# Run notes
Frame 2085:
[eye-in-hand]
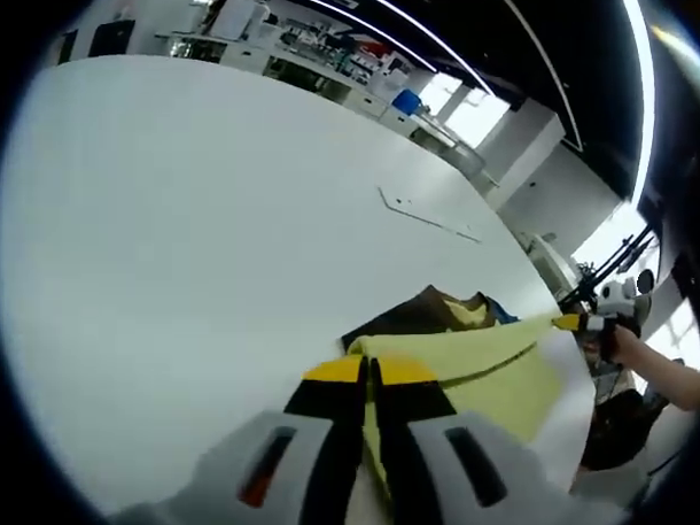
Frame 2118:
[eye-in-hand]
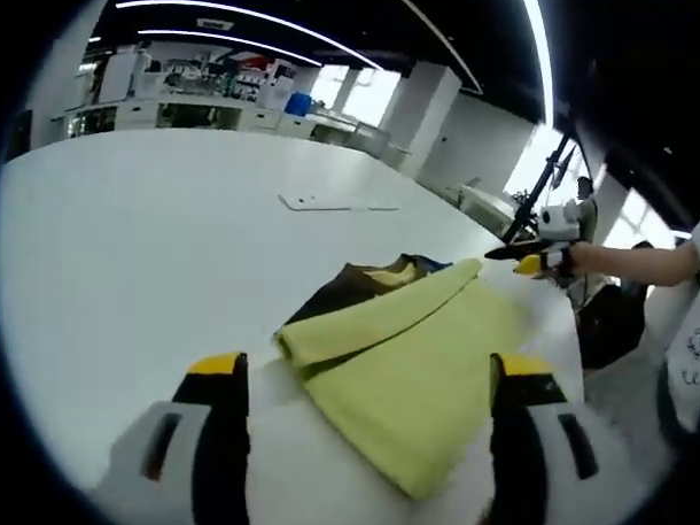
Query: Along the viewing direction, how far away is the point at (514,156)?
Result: about 363.5 cm
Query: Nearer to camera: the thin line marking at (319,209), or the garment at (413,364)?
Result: the garment
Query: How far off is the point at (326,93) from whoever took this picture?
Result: about 566.5 cm
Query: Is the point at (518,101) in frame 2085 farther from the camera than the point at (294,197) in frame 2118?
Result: yep
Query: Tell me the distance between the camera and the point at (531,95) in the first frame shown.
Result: about 276.2 cm
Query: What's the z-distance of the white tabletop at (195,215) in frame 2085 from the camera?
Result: about 17.0 cm
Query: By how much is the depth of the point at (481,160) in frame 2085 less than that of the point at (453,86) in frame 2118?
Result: 117.5 cm
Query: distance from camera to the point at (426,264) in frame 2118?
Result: about 35.9 cm
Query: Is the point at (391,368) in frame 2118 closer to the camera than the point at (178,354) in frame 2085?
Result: nope
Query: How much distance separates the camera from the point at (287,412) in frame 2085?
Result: about 6.8 cm
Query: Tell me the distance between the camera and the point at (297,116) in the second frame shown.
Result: about 204.0 cm
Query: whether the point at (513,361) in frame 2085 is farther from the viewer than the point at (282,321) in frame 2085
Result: yep
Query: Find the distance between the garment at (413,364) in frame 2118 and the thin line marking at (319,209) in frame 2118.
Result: about 29.3 cm
